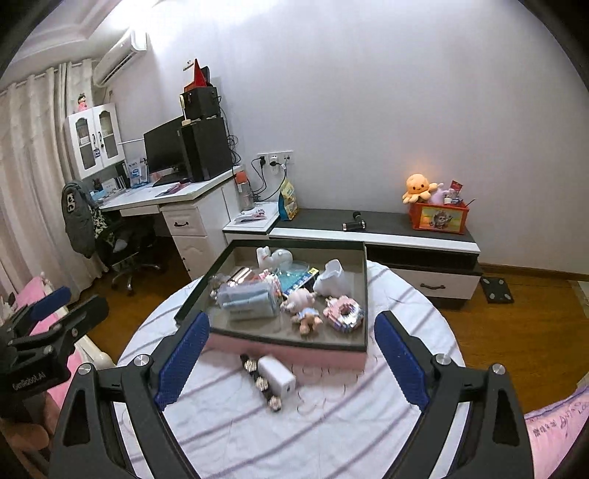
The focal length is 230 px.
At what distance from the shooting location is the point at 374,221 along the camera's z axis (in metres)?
1.239

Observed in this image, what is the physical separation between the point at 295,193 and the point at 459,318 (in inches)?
51.91

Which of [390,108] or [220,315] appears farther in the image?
[390,108]

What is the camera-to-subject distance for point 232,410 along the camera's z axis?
235mm

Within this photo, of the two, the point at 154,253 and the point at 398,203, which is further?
the point at 154,253

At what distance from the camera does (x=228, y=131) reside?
136.6 cm

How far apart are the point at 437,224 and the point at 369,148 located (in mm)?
583

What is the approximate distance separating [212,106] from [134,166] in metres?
1.268

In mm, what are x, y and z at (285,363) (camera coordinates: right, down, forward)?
(-6, 154, 291)

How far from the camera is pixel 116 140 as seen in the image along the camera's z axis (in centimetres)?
163.9

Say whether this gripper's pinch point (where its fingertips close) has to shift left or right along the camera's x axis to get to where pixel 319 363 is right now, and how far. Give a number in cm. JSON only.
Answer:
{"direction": "right", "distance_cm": 3.7}

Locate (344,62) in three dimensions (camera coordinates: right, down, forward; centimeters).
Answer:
(30.2, -106.3, 91.4)

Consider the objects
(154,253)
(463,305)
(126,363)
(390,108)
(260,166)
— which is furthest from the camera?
(154,253)

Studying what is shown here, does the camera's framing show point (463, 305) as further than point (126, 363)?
Yes

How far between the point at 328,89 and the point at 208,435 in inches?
57.69

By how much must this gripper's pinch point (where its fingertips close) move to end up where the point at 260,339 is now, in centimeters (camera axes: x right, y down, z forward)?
(-3.8, 7.3, 14.2)

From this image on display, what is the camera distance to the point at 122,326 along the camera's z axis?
128.4 centimetres

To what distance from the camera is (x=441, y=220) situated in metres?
1.038

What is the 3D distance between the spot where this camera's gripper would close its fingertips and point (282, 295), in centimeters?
25.3

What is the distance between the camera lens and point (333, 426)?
0.675 feet

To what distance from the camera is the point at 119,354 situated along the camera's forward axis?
1.068 m

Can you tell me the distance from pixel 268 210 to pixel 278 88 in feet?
2.593

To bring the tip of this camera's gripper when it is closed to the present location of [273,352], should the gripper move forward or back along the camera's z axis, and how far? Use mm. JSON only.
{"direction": "forward", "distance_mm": 150}

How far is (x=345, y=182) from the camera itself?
133.3 cm

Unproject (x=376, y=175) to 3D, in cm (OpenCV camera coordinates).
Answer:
(51.4, -46.1, 124.2)

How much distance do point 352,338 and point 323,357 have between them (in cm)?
6.7

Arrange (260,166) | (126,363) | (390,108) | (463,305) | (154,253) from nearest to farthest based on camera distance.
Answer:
(126,363), (390,108), (463,305), (260,166), (154,253)
